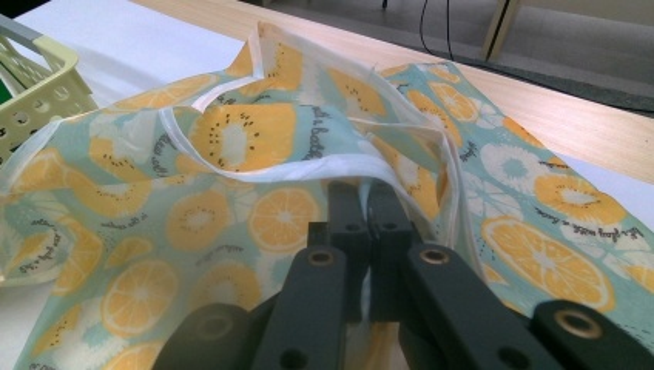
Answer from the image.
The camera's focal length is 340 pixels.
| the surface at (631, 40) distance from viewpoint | 53.9 inches |
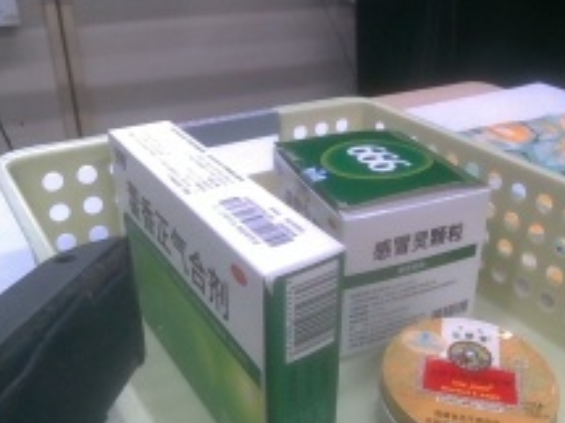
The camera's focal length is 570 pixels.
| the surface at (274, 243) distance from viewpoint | 6.9 inches |
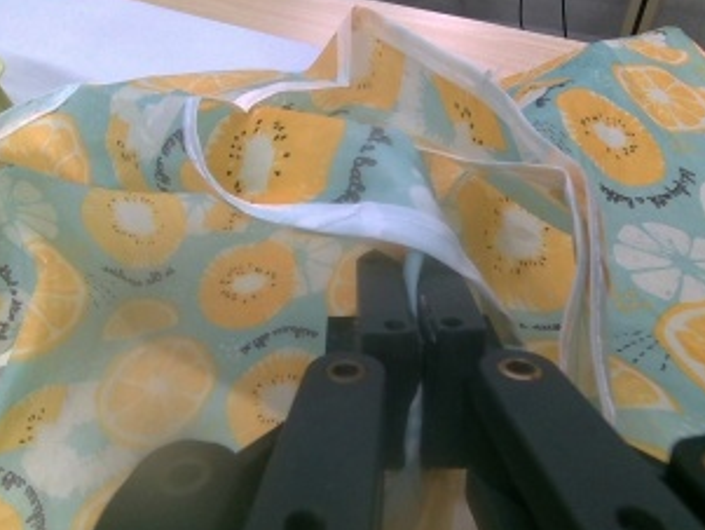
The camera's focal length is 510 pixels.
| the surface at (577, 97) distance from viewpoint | 9.8 inches |
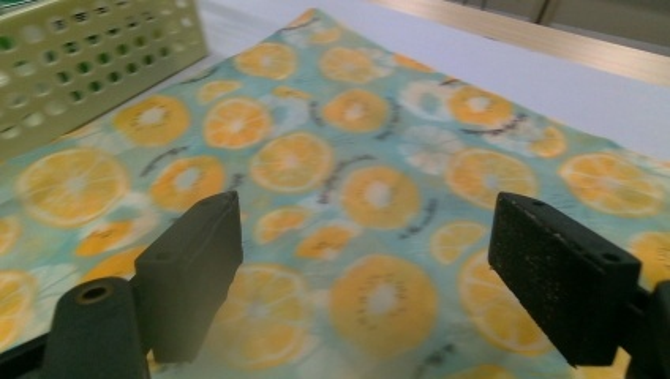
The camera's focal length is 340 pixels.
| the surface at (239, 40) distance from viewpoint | 13.4 inches |
